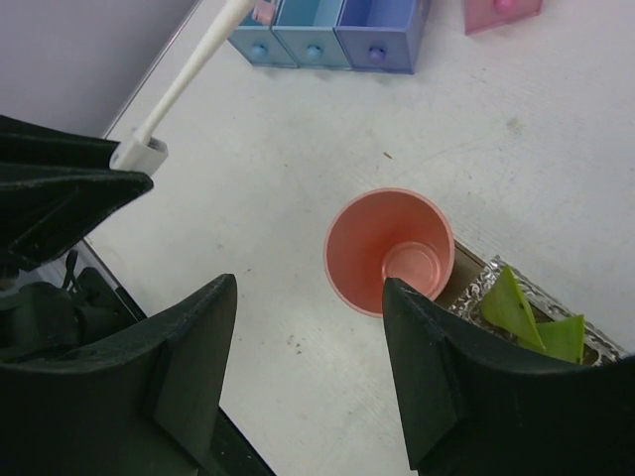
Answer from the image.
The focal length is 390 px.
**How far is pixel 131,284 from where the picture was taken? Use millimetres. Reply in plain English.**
From the viewpoint of this photo, pixel 131,284 is 534 mm away.

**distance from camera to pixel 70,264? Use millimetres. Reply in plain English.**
The distance from the camera to pixel 70,264 is 563 mm.

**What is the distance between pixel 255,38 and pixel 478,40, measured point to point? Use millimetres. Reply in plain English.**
In the real scene, pixel 255,38 and pixel 478,40 are separated by 249 mm, point to point.

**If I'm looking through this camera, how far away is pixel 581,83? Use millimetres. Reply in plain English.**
The distance between the camera and pixel 581,83 comes out to 375 mm.

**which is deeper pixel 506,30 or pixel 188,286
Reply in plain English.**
Comparing pixel 506,30 with pixel 188,286, the object at greater depth is pixel 188,286.

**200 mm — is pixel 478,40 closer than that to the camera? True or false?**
false

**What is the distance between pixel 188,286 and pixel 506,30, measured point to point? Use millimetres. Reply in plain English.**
Measured in 3D, the distance from pixel 188,286 to pixel 506,30 is 470 mm.

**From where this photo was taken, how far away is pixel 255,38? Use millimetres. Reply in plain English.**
Pixel 255,38 has a depth from the camera of 452 mm.

